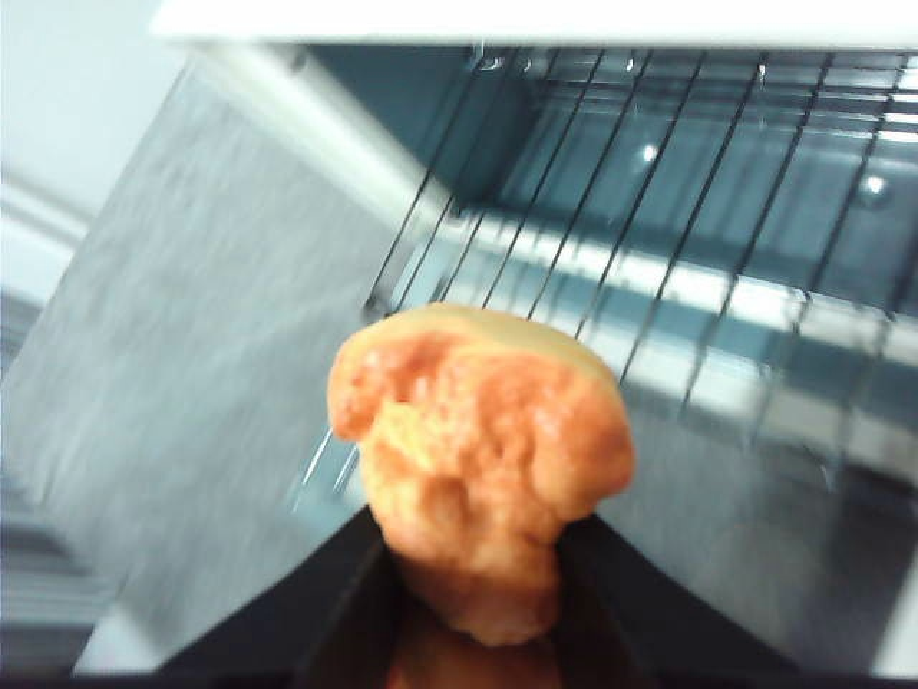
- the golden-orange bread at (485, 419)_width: 1.5 inches
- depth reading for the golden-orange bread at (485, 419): 3.4 inches
